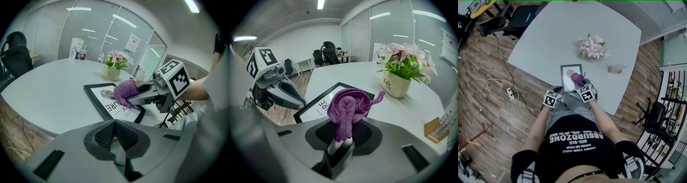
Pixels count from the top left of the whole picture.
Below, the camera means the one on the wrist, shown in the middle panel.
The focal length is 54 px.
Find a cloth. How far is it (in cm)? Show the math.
Position in the image: (349, 107)
Edge pixels: (334, 94), (362, 118)
Span in the image = √((362 - 334)² + (118 - 94)²) = 37 px
Real span ≈ 5.9 cm
Depth = focal length · real span / span in the image = 54 · 5.9 / 37 = 8.6 cm
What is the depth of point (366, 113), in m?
0.085
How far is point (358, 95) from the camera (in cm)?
8.7
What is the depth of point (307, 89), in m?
0.226
